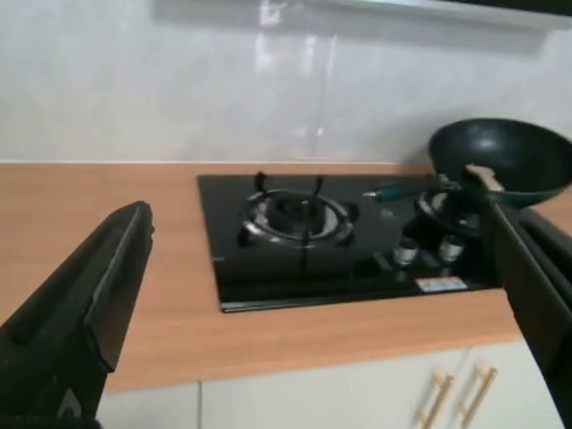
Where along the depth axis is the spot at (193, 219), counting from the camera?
0.793 m
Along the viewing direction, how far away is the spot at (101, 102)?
0.893 m
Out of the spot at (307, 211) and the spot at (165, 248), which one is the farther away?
The spot at (307, 211)
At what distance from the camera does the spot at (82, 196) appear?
0.806 m
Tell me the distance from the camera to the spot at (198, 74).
0.914 m
